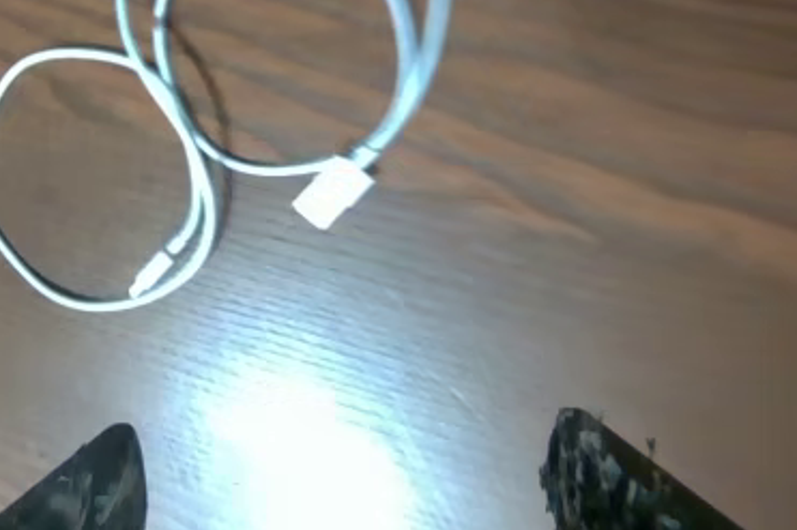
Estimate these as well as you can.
[request] Distance, please: fingertips to the small white plug at <342, 181>.
A) 88 cm
B) 50 cm
C) 17 cm
D) 29 cm
[reply] C
